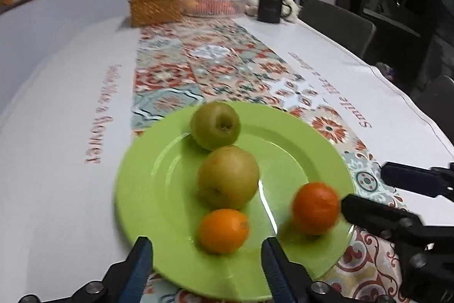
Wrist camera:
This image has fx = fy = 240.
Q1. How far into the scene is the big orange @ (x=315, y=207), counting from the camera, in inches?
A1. 6 in

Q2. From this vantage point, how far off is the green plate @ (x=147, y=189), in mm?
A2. 201 mm

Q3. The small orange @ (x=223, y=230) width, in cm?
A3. 4 cm

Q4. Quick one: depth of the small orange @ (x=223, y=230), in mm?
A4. 158 mm

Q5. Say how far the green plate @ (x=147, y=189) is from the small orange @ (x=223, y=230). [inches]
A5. 3 in

